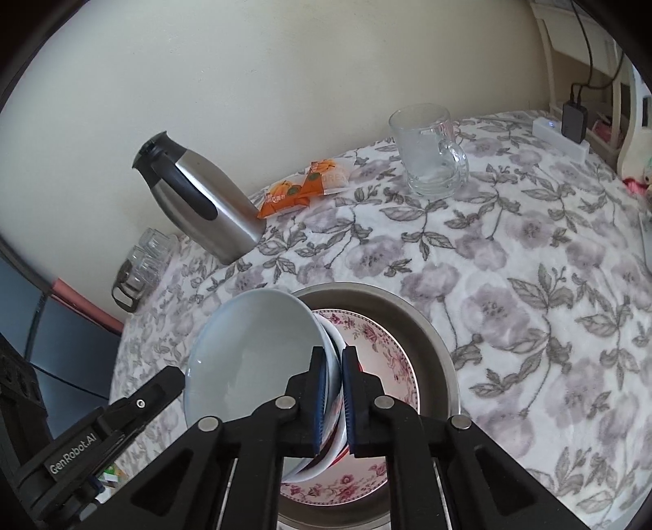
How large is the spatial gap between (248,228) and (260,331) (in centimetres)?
31.3

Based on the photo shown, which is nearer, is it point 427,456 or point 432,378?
point 427,456

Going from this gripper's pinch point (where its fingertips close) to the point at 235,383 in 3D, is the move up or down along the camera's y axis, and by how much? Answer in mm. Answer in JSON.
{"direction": "down", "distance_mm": 29}

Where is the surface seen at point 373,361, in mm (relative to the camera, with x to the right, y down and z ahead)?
(38, 65, 213)

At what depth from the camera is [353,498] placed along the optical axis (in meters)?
0.138

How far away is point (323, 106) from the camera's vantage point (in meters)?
0.409

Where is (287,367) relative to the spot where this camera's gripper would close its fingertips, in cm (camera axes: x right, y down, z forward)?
(-2.7, 1.1, 1.3)

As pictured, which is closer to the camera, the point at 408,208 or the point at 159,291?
the point at 408,208

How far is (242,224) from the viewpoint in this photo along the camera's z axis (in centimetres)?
40.7

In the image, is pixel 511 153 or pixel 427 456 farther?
pixel 511 153

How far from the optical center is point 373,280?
0.295m

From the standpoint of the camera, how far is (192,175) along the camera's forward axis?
31.2 cm

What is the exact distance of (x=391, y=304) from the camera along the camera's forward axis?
207 millimetres

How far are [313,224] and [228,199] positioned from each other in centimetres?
15.3

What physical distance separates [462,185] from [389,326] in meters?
0.241

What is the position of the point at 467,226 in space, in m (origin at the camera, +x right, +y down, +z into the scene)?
(0.167, -0.075, 0.267)

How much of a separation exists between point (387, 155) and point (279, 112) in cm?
24.1

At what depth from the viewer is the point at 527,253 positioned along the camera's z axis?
21.6 centimetres

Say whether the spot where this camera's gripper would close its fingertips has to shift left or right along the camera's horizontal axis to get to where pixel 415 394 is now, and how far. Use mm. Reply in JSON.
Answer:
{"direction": "right", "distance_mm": 60}

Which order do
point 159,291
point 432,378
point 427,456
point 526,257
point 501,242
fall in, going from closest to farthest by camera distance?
point 427,456 < point 432,378 < point 526,257 < point 501,242 < point 159,291

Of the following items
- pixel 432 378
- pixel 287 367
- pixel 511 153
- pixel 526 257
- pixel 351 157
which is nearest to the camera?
pixel 287 367

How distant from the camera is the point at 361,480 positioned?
0.155 metres

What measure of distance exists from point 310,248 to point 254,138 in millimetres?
316

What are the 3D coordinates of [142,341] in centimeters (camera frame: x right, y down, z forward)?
(-47.9, 13.6, 49.8)

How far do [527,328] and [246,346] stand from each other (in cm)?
25.0

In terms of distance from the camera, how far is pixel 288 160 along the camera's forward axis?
513 millimetres

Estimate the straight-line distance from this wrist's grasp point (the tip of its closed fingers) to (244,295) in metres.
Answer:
0.065
